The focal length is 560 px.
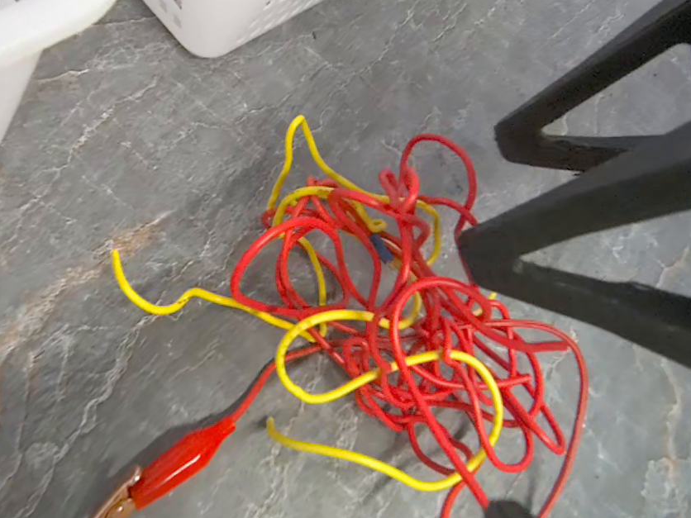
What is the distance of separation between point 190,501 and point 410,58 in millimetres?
260

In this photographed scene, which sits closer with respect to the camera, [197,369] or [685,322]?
[685,322]

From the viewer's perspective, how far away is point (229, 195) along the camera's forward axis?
0.25 metres

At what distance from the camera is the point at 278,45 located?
0.984 feet

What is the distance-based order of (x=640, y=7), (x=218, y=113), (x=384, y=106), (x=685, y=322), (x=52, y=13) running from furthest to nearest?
(x=640, y=7)
(x=384, y=106)
(x=218, y=113)
(x=685, y=322)
(x=52, y=13)

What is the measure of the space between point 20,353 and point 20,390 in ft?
0.04

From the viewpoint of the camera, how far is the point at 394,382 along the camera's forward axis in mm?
242

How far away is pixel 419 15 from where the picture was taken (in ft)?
1.20

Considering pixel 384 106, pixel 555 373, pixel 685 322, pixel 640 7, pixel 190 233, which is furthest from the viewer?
pixel 640 7

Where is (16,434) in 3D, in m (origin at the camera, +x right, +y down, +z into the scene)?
(-0.113, 0.056, 0.176)

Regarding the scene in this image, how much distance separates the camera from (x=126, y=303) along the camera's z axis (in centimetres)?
21.0

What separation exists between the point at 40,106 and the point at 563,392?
0.893 feet

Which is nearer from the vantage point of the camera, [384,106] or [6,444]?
[6,444]

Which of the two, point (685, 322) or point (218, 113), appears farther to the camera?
point (218, 113)

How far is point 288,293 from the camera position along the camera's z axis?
229 mm

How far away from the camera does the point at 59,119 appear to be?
0.737 ft

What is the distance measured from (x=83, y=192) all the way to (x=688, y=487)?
30.6cm

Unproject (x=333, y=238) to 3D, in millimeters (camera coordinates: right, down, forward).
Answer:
(-7, -9, 245)

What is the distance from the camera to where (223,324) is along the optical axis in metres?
0.23

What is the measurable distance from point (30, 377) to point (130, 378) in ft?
0.12

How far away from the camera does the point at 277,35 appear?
0.30 m

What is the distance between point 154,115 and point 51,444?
141 mm

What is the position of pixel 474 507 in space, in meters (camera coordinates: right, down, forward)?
(0.049, 0.093, 0.249)
